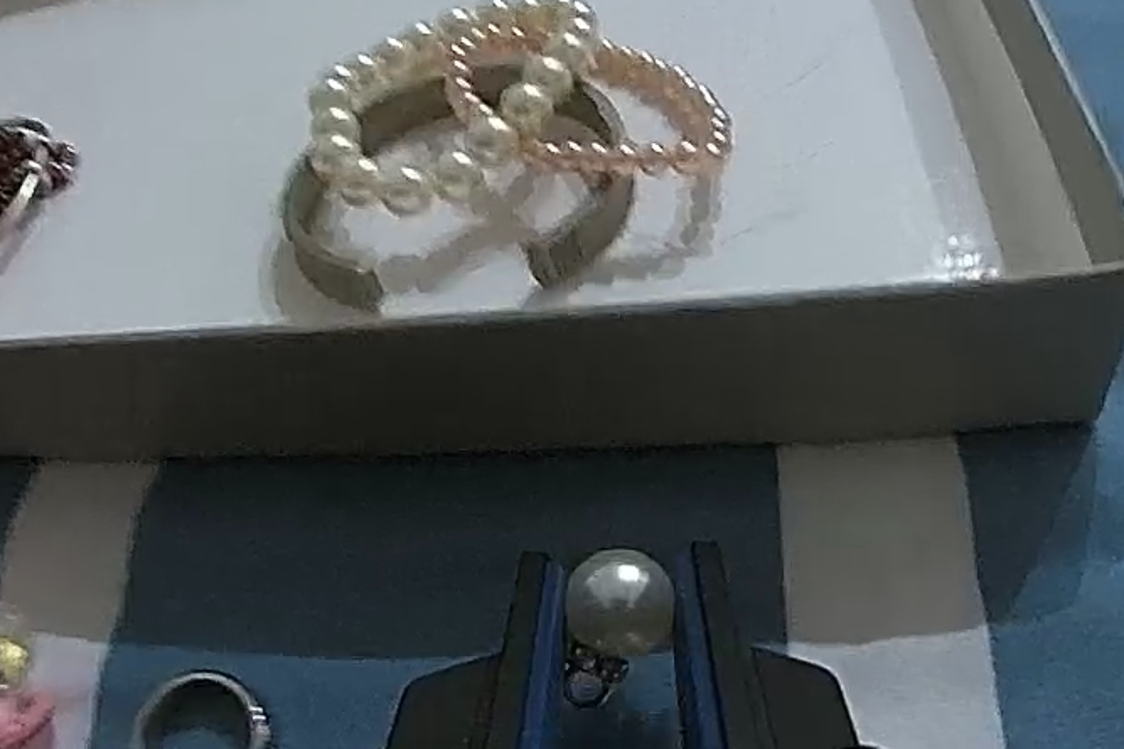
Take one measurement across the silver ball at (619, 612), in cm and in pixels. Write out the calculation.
True span ≈ 1.3 cm
Endpoints: (619, 549), (619, 658)
Span in pixels = 658 - 549 = 109 px
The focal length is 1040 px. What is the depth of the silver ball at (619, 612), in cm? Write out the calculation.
Distance from the camera = focal length × true span / span in pixels = 1040 × 1.3 / 109 = 12.4 cm
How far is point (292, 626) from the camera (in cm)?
14.3
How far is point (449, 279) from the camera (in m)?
0.186
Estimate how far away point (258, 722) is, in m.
0.129
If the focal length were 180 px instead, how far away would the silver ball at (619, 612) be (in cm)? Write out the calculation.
Distance from the camera = focal length × true span / span in pixels = 180 × 1.3 / 109 = 2.1 cm
